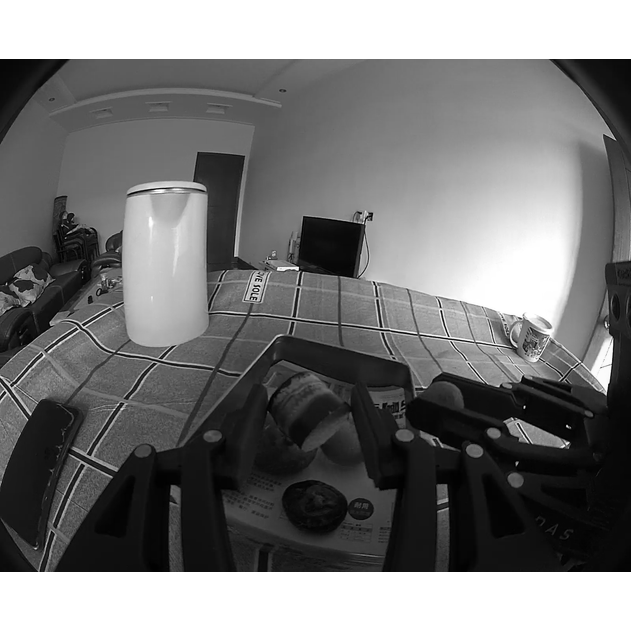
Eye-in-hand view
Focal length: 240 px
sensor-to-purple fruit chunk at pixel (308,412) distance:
10.7 centimeters.
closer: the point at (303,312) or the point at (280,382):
The point at (280,382).
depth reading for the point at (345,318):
42.2 centimeters.
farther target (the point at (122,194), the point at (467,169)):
The point at (122,194).
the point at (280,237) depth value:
289.4 centimeters.
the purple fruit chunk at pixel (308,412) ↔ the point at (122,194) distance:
438.9 centimeters.
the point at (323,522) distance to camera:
11.0 centimeters.
